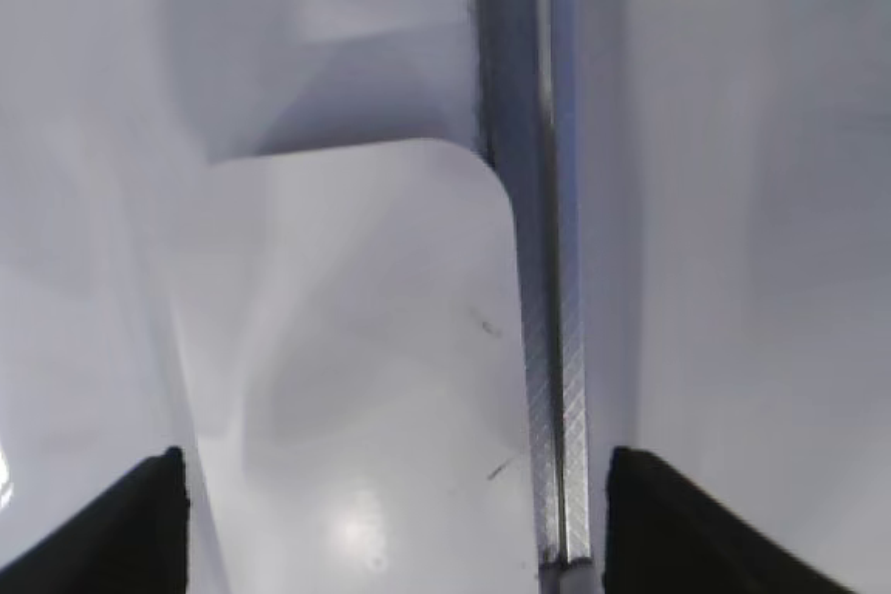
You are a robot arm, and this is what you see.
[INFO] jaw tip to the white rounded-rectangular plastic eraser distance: 2 cm.
